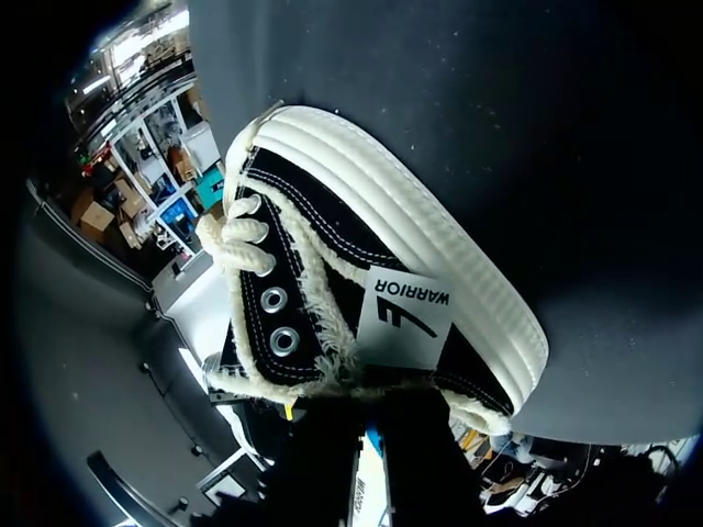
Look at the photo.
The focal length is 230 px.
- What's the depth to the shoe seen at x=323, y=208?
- 0.09 meters
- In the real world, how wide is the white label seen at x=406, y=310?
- 0.03 meters
